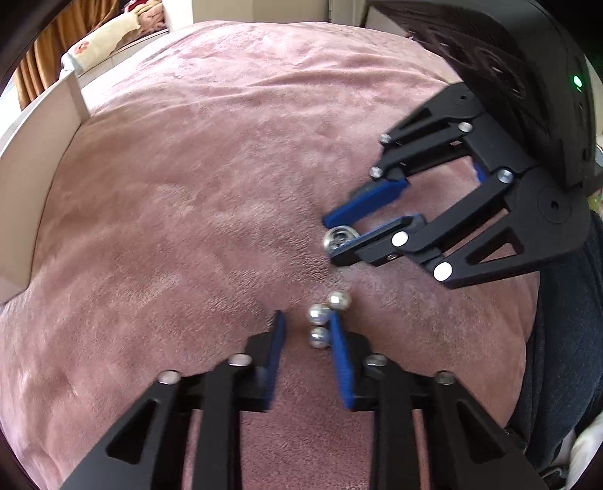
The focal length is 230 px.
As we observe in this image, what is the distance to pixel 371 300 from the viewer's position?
0.415 ft

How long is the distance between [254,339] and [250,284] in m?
0.035

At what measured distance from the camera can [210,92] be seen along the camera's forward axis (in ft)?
0.652

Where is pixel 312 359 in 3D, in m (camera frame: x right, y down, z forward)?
(0.004, 0.050, 0.110)

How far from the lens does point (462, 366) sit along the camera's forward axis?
0.111 m

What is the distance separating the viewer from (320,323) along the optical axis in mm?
116

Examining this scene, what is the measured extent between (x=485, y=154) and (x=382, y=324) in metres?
0.106

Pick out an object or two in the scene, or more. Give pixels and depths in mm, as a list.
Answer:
- pearls (320, 313): 116 mm
- stud (339, 239): 140 mm
- pink blanket (189, 189): 143 mm

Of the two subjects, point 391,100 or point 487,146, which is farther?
point 391,100

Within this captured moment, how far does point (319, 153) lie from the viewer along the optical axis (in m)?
0.170

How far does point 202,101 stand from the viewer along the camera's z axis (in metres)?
0.185

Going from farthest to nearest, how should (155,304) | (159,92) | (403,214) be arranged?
(159,92), (403,214), (155,304)

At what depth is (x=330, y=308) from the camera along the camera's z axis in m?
0.121

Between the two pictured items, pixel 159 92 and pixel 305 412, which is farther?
pixel 159 92

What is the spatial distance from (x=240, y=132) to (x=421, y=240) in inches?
6.47

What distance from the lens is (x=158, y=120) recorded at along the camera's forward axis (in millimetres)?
171

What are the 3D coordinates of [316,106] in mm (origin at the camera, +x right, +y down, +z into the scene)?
(13, -154, 195)

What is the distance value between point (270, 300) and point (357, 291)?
49 mm
